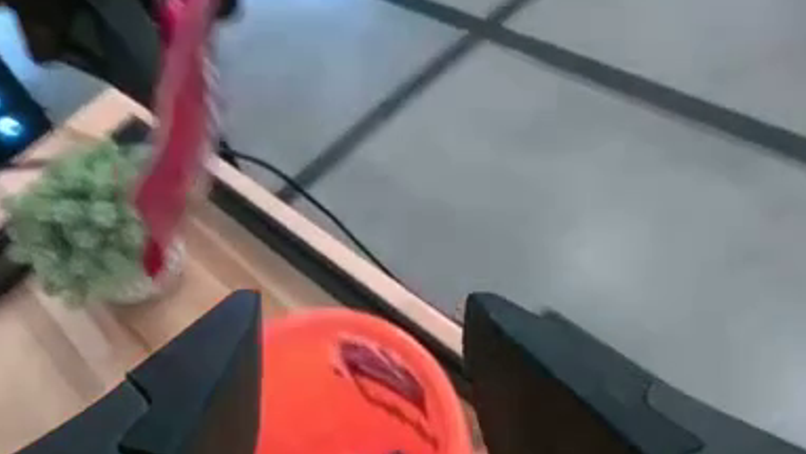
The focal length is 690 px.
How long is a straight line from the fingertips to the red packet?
7.0 cm
